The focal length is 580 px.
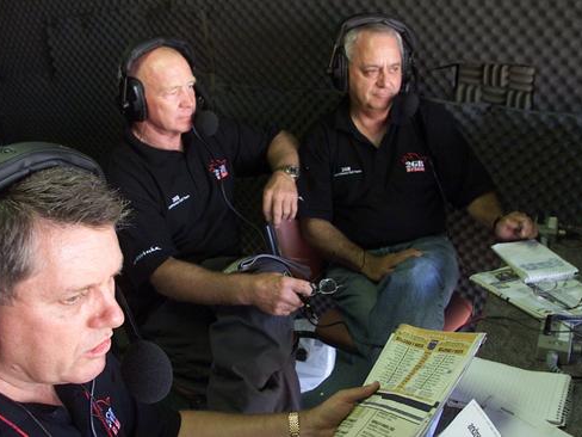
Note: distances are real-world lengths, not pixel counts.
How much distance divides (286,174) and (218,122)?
365 millimetres

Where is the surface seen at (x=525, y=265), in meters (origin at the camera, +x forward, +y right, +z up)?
(1.67, 0.66, -0.13)

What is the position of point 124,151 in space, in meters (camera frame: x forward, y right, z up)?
(2.04, -0.58, 0.24)

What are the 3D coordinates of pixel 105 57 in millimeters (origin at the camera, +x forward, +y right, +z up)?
(3156, -1009, 873)

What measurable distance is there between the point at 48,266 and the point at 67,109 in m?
2.87

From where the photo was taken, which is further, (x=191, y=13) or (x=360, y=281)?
(x=191, y=13)

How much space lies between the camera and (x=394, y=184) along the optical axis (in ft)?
7.40

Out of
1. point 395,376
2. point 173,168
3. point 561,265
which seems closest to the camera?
point 395,376

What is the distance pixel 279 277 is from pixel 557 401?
0.77 meters

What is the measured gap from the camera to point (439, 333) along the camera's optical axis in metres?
1.23

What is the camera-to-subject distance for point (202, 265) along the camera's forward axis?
2.07 m

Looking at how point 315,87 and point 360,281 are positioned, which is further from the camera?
point 315,87

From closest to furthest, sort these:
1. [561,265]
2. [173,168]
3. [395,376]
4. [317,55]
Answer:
[395,376]
[561,265]
[173,168]
[317,55]

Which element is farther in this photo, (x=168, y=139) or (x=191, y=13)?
(x=191, y=13)

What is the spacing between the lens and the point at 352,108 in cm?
229

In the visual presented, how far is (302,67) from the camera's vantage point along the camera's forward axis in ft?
8.66

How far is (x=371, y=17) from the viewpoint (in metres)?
2.11

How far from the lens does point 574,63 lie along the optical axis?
6.80ft

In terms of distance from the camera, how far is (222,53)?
111 inches

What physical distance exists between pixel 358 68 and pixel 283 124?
0.73 meters

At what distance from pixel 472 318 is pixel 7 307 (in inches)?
65.7

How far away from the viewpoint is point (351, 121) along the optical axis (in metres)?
2.27

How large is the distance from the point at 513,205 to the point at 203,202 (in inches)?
48.5
